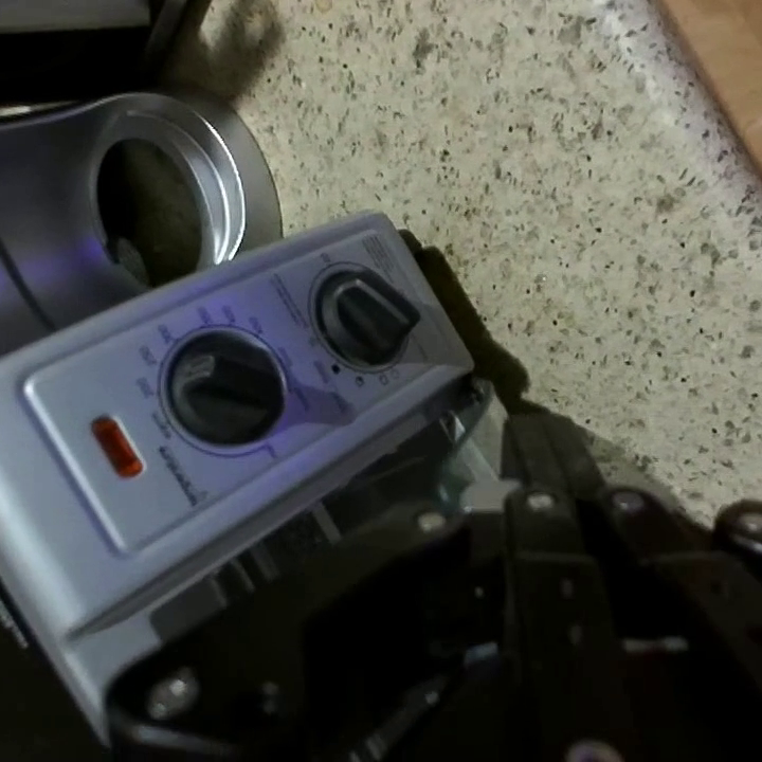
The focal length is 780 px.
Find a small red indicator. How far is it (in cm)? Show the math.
Position in the image: (109, 435)
Opposite edges: (98, 417), (134, 476)
Size in the image = √((134 − 98)² + (476 − 417)²) = 69 px
Physical size ≈ 2.1 cm
Distance = focal length × physical size ÷ size in the image = 780 × 2.1 ÷ 69 = 23.7 cm
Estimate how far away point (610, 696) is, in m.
0.077
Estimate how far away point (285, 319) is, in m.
0.272
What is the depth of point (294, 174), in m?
0.390
